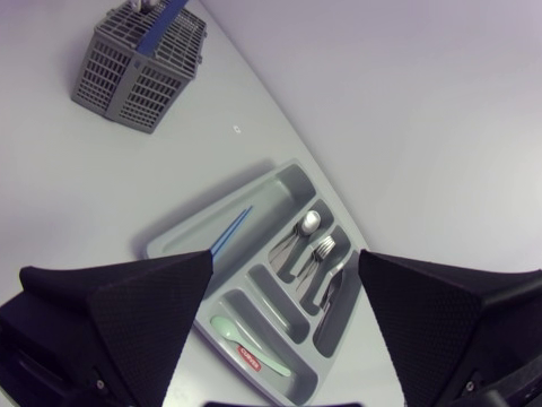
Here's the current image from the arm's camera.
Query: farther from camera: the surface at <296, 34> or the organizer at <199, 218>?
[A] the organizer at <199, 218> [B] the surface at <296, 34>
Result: [B] the surface at <296, 34>
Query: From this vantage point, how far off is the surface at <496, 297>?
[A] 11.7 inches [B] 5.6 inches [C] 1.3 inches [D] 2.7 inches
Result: [C] 1.3 inches
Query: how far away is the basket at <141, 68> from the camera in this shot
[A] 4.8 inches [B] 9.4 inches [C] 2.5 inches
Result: [B] 9.4 inches
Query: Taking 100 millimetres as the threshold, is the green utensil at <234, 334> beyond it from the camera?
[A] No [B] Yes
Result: [B] Yes
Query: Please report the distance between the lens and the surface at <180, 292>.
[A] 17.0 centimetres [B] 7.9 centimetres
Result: [B] 7.9 centimetres
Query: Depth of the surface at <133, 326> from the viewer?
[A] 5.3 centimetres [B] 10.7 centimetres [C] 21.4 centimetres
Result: [A] 5.3 centimetres
